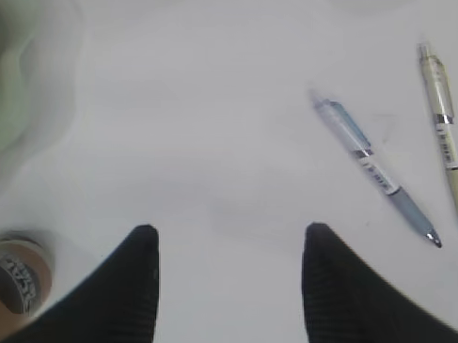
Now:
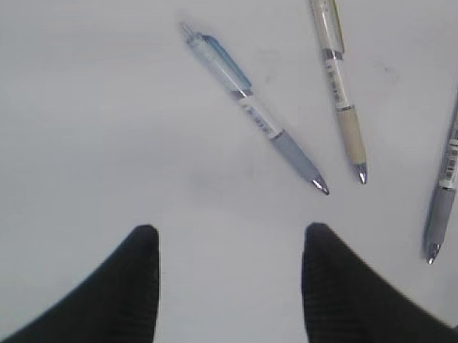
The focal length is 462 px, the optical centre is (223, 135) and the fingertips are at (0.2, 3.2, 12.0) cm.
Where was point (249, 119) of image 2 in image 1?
[369, 176]
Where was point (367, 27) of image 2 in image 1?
out of view
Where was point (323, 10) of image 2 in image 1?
[437, 80]
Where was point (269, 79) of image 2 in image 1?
[386, 140]
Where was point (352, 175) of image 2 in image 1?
out of view
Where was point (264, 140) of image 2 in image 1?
[382, 195]
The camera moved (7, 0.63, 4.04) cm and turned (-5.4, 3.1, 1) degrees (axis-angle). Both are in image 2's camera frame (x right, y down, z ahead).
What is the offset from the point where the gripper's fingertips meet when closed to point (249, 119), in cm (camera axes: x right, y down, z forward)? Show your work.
Same point in image 1: (369, 176)
Lens distortion: small
Without the rotation = (369, 176) rotated by (5.4, -3.1, -1) degrees = (342, 130)
Disparity in x = 342 - 249 = 93 px
Pixels from centre = 342 - 223 = 119 px
Depth = (focal length × move right - pixels from centre × move ahead) / disparity = (462 × 7 - 119 × 4.04) / 93 = (3234 - 480.76) / 93 = 2753.24 / 93 = 29.6 cm
Right of the camera = (x - centre x) × depth / focal length = (249 - 223) × 29.6 / 462 = 1.7 cm
Down from the camera = (y - centre y) × depth / focal length = (119 - 135) × 29.6 / 462 = -1.0 cm
Offset = (right, down, depth) - fingertips = (1.7, -1.0, 29.6) - (0.2, 3.2, 12.0) = (1.5, -4.2, 17.6) cm
Would closing now pinch that exact spot? no
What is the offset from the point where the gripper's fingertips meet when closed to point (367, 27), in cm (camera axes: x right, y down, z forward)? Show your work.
Same point in image 1: out of view, so can't triangulate
Estimated depth ≈ 31.0 cm
Right of the camera = (x - centre x) × depth / focal length = (367 - 223) × 31.0 / 462 = 9.7 cm
Down from the camera = (y - centre y) × depth / focal length = (27 - 135) × 31.0 / 462 = -7.2 cm
Offset = (right, down, depth) - fingertips = (9.7, -7.2, 31.0) - (0.2, 3.2, 12.0) = (9.5, -10.4, 19.0) cm
Would closing now pinch that exact spot? no
